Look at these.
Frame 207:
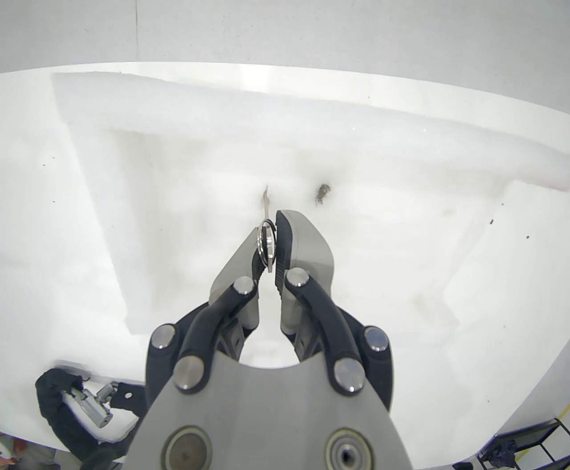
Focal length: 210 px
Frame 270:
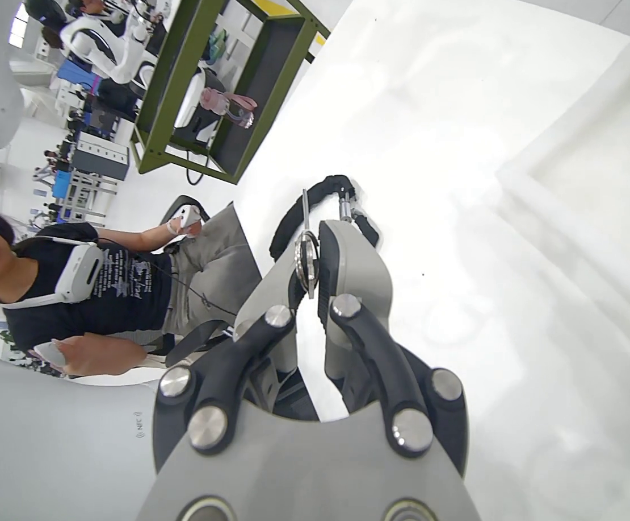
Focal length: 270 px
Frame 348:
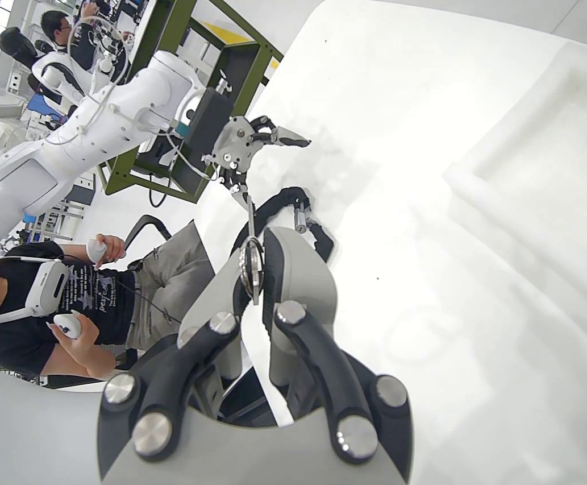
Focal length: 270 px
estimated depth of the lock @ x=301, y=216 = 433 mm
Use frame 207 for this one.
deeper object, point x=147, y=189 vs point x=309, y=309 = Point x=147, y=189
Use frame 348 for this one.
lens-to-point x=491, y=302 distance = 284 mm
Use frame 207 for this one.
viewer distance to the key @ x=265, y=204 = 168 mm
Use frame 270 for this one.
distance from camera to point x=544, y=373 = 252 mm
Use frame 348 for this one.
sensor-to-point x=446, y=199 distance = 333 mm
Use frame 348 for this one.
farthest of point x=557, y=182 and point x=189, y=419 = Point x=557, y=182
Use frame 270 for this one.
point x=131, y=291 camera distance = 846 mm
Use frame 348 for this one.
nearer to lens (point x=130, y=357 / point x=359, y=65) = Point x=359, y=65
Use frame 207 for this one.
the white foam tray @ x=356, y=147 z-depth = 151 mm
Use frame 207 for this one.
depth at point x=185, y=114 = 152 mm
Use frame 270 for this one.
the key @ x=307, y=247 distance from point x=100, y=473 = 438 mm
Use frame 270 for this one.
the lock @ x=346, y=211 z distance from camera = 403 mm
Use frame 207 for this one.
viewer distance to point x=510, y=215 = 186 mm
